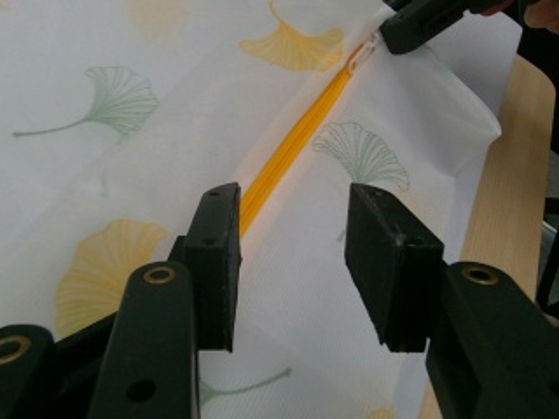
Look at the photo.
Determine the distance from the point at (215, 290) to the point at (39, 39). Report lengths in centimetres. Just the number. 17.6
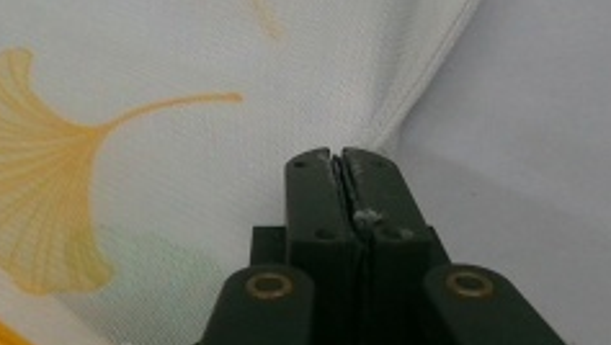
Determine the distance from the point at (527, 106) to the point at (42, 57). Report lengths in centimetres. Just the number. 11.4
